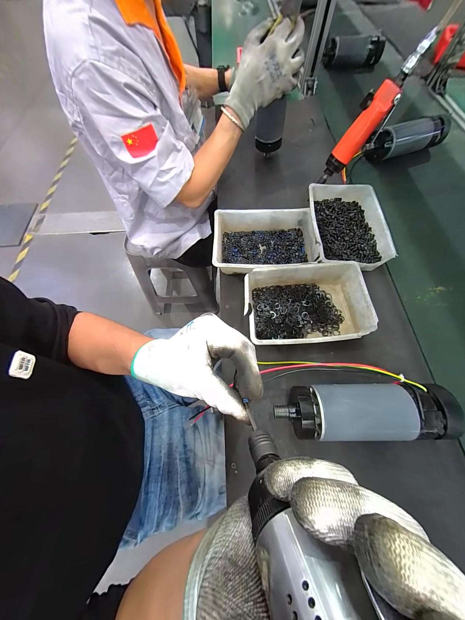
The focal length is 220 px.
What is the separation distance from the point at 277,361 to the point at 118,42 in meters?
0.549

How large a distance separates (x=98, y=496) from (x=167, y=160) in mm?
532

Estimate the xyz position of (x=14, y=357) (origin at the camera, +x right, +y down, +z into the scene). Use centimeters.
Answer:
(-23.0, 5.0, 22.8)

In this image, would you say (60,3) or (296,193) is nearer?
(60,3)

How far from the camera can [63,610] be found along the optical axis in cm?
17.8

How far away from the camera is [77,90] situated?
0.337 m

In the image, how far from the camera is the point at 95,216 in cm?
163.4

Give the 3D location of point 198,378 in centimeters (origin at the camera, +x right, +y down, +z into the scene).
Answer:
(-3.4, 6.8, 21.5)

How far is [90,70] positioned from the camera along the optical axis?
12.53 inches

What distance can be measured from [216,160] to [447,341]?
585 mm

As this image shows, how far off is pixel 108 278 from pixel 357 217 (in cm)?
151.6

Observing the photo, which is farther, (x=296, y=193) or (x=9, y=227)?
(x=9, y=227)

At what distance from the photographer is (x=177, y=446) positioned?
44.3 cm

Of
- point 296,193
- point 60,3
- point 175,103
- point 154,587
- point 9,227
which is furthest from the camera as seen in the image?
point 9,227

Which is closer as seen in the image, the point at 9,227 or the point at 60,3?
the point at 60,3

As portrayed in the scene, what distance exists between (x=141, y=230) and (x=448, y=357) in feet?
2.696

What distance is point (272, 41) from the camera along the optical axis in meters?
0.368

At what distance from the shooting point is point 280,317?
0.401 meters

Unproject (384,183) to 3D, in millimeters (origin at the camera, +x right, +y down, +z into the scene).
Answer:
(413, -344, 589)

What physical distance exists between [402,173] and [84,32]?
0.737 metres

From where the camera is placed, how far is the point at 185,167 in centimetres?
44.6

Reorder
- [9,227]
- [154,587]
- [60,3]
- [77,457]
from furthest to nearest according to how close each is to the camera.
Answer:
[9,227] → [60,3] → [77,457] → [154,587]

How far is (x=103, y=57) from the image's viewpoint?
0.316 meters
